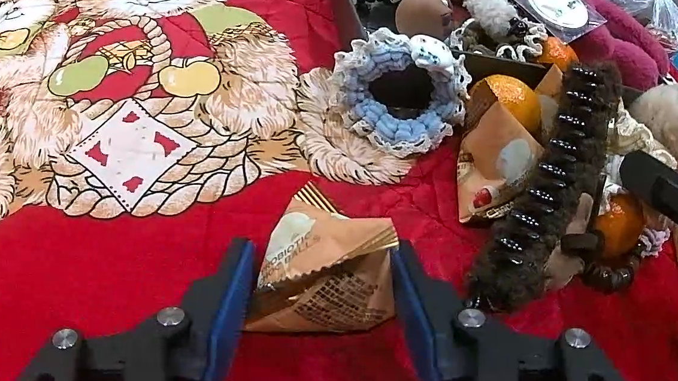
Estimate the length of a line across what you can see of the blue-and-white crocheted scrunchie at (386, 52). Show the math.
Actual size: about 5.3 cm
Edge pixels: (386, 152), (409, 38)
Apparent size = sqrt((409 - 386)^2 + (152 - 38)^2) = 116 px
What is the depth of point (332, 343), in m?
0.109
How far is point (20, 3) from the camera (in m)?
0.214
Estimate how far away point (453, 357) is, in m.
0.068
